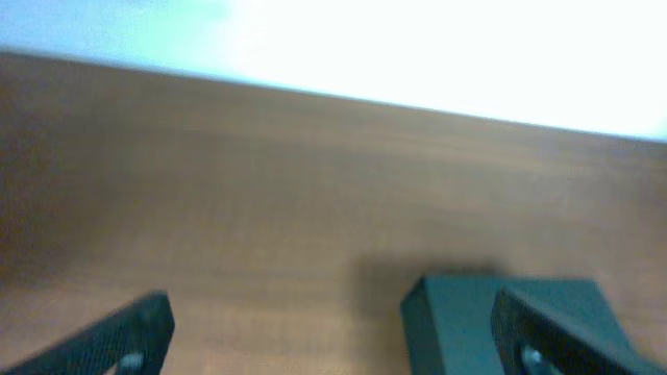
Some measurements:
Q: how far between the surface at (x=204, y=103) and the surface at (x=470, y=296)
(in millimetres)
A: ~475mm
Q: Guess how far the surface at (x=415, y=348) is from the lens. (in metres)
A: ~0.350m
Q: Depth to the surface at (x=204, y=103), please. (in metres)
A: ~0.548m
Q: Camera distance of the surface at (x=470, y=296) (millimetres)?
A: ~326mm
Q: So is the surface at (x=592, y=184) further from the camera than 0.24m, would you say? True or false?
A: true
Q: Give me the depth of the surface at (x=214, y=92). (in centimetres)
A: ~56.8cm
